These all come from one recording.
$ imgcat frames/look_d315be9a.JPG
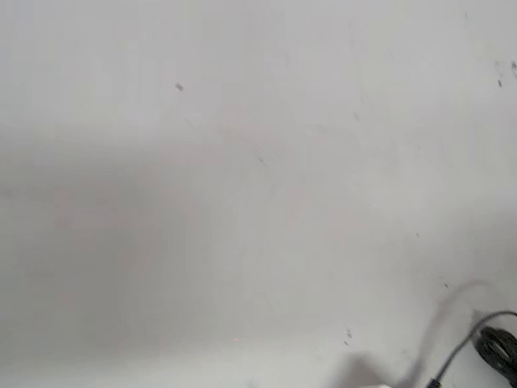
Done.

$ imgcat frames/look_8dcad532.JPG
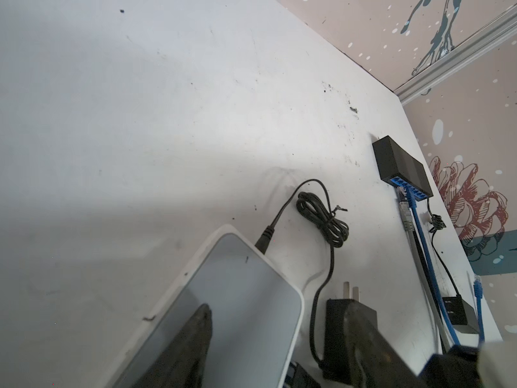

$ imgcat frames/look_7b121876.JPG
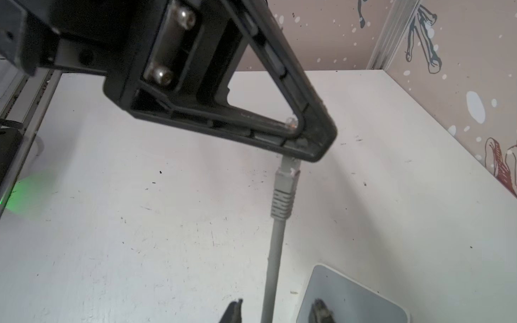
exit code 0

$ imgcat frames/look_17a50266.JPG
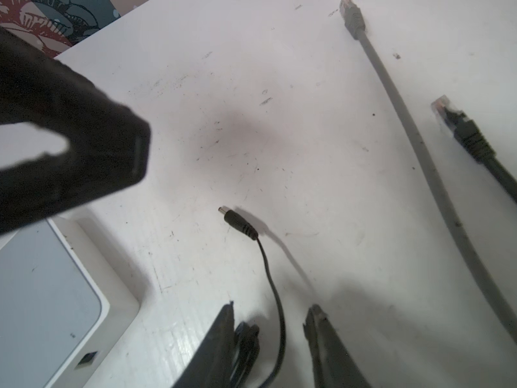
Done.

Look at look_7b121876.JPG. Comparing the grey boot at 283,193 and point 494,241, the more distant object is point 494,241.
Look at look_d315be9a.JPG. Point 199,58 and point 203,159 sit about 0.063 m from each other.
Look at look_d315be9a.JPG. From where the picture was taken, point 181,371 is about 0.199 m away.
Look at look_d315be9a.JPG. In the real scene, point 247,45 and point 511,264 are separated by 0.214 m, point to point.
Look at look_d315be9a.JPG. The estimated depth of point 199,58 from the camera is 0.270 m.
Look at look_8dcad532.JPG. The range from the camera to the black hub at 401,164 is 0.326 m.
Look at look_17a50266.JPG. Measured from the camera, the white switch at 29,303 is 0.135 m away.
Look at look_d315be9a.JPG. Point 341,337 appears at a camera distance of 0.232 m.
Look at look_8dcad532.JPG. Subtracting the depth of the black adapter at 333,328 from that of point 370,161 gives 0.169 m.
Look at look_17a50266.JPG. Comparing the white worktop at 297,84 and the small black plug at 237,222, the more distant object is the white worktop.
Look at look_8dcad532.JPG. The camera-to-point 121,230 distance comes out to 0.116 m.
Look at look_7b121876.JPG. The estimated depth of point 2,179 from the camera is 0.302 m.
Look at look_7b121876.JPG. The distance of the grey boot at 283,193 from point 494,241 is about 0.390 m.
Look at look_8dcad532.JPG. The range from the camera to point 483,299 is 0.435 m.
